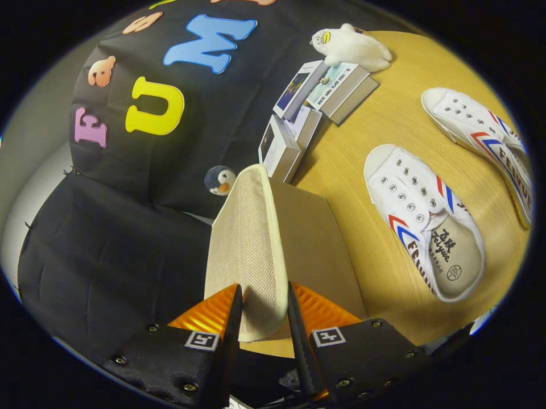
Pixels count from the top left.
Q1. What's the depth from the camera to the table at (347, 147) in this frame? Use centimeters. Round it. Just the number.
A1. 34

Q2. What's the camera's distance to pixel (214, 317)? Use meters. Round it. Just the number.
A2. 0.09

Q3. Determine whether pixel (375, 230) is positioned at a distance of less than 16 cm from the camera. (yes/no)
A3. no

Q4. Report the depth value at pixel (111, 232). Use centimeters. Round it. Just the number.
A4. 72

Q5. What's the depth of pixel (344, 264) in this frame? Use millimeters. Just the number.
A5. 243

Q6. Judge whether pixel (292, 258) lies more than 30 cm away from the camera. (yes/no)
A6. no

